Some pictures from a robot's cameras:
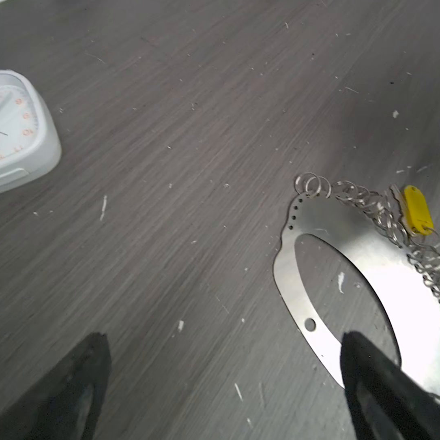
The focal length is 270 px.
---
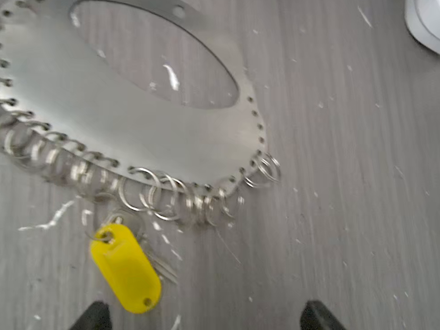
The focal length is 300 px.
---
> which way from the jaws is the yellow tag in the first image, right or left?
right
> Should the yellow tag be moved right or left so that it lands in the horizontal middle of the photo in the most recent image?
right
